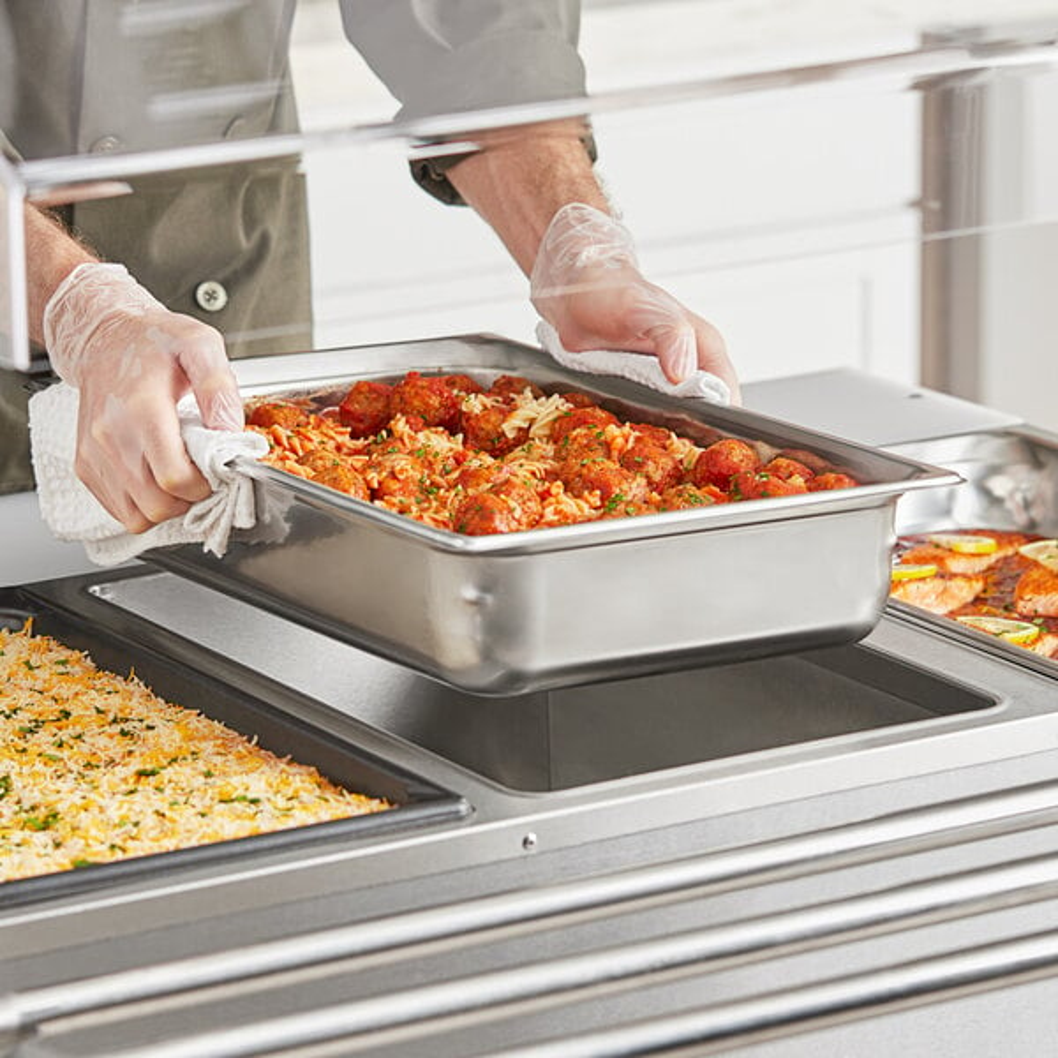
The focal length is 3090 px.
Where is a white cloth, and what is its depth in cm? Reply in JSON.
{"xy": [108, 529], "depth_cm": 199.5}
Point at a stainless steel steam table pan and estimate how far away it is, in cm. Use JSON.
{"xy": [565, 568], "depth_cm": 177.7}
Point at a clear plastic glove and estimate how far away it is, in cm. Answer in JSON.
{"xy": [136, 390], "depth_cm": 192.0}
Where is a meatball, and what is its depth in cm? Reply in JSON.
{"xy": [498, 510], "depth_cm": 185.8}
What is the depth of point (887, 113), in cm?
185.1
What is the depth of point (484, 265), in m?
1.840
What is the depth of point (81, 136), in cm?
165.8
